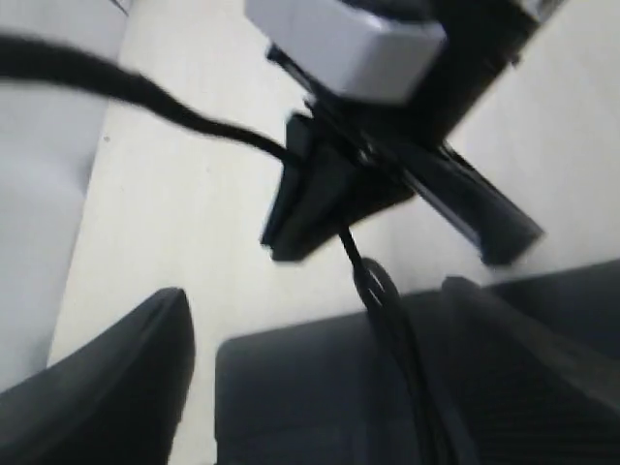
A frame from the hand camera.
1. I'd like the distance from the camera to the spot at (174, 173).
52.7 cm.
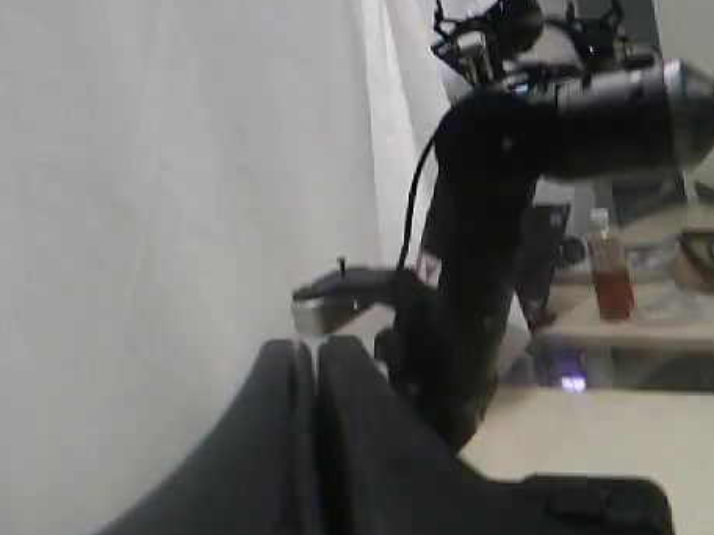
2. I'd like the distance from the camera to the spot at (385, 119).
107.3 cm.
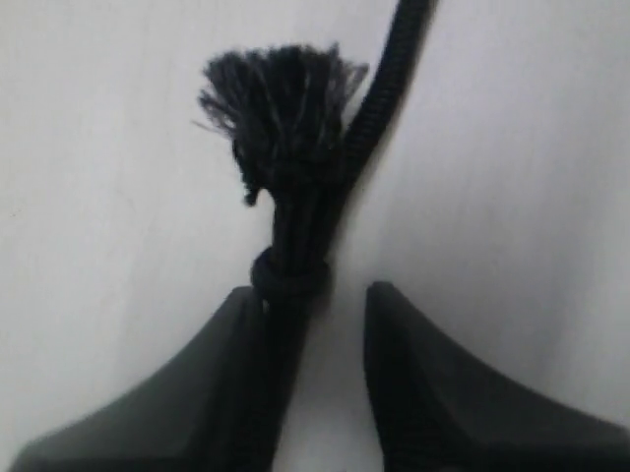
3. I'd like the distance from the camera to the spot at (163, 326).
16.1 cm.
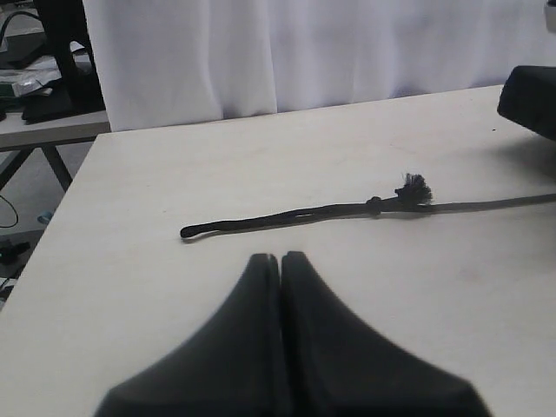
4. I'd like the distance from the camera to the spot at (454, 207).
44.7 cm.
